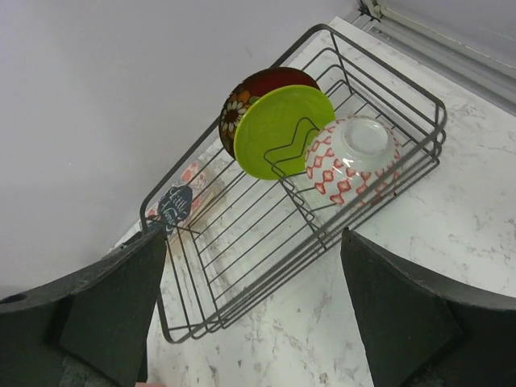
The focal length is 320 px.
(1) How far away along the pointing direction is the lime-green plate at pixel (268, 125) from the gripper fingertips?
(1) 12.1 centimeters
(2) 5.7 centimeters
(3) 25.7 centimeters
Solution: 3
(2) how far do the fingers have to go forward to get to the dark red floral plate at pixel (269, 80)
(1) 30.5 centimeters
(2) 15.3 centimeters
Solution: 1
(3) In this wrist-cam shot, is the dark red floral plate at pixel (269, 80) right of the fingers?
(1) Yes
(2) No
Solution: 1
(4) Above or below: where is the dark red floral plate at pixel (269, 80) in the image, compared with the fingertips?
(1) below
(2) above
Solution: 2
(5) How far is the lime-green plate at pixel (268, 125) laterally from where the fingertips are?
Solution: 1.9 centimeters right
